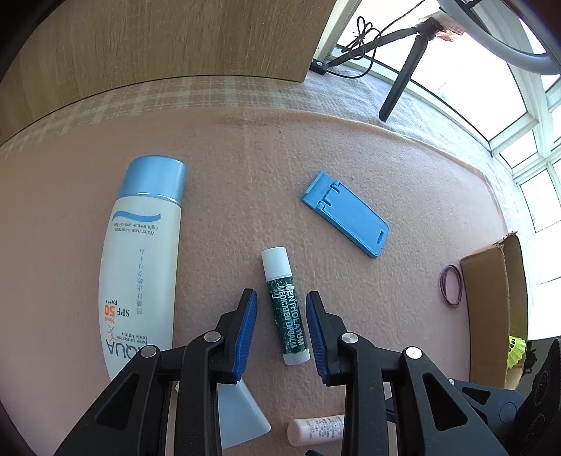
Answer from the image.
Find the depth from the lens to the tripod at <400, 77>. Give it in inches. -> About 7.7 in
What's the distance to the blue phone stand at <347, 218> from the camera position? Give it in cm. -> About 15.8 cm
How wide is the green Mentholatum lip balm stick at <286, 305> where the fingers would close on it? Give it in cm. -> About 1.4 cm
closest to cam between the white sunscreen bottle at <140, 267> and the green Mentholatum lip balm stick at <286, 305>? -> The white sunscreen bottle
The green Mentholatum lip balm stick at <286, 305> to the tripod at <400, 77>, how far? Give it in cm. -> About 30.9 cm
